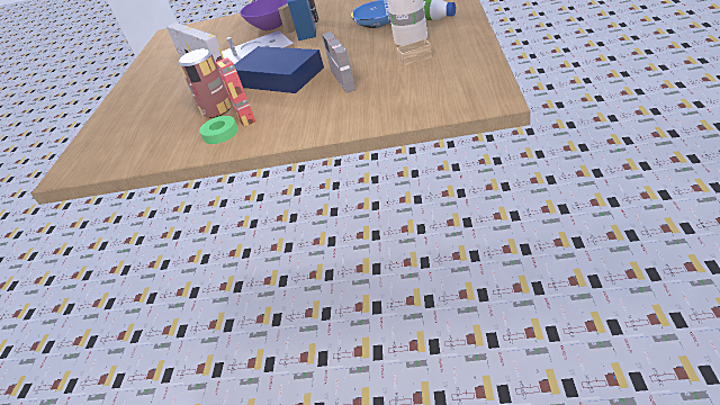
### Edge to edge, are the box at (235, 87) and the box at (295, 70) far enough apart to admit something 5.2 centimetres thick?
Yes.

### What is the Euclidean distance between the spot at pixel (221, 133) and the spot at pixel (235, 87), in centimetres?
8.9 centimetres.

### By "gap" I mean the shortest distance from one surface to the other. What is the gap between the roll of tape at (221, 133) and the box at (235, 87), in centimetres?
1.0 centimetres.

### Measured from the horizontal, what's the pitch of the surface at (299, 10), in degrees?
90 degrees.

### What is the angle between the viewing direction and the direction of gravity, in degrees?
51 degrees.

